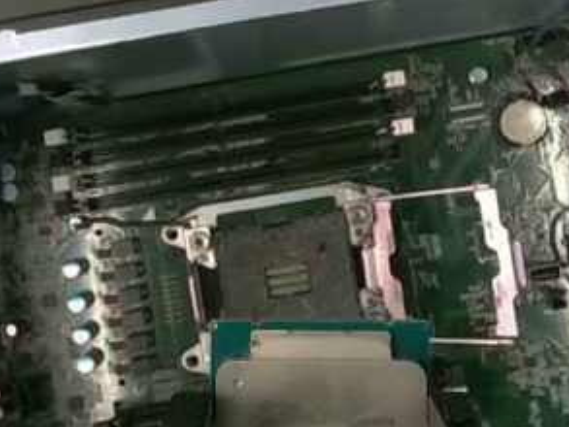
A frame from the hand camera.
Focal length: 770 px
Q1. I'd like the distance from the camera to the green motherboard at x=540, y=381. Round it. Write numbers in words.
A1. Thirty-five centimetres.

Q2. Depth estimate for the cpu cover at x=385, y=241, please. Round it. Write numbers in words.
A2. Thirty-three centimetres.

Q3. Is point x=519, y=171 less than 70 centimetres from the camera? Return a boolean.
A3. True

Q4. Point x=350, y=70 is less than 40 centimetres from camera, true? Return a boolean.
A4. True

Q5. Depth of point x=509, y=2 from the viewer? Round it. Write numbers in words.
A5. Twenty-eight centimetres.

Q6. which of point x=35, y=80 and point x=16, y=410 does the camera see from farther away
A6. Point x=16, y=410.

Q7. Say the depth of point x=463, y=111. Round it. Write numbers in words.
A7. Thirty-four centimetres.

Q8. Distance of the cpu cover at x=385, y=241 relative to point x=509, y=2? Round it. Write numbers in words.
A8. Eleven centimetres.

